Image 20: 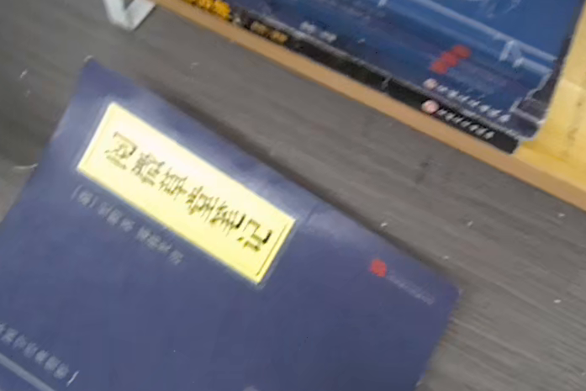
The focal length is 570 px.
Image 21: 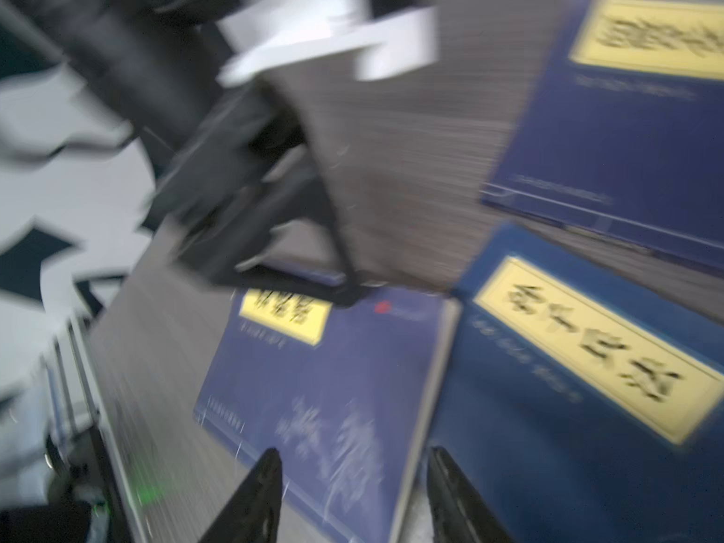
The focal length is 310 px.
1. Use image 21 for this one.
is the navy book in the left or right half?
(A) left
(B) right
B
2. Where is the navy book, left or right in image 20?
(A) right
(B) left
B
